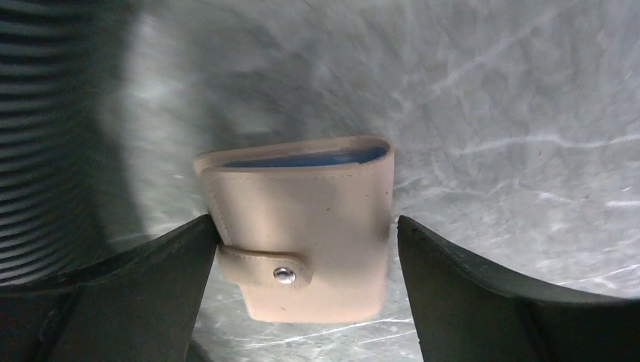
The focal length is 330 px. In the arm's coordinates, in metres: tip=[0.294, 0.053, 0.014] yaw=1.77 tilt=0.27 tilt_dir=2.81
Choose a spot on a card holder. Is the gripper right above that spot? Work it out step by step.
Card holder: at (299, 195)
Where the gripper would land: (305, 221)
Offset right in the picture ≈ -0.003 m
Offset up in the picture ≈ 0.027 m
Picture right, in the arm's axes = (cos(yaw), sin(yaw)) = (cos(1.77), sin(1.77)) = (-0.198, 0.980)
Picture up, in the arm's axes = (-sin(yaw), cos(yaw)) = (-0.980, -0.198)
Move = offset right · picture right + offset up · picture up = -0.003 · (-0.198, 0.980) + 0.027 · (-0.980, -0.198) = (-0.026, -0.008) m
Goal = tip + move = (0.294, 0.053) + (-0.026, -0.008) = (0.268, 0.045) m
Length of the move = √((-0.026)² + (-0.008)²) = 0.027 m
Lined up (within 0.02 m)? 0.027 ≥ 0.02, so no
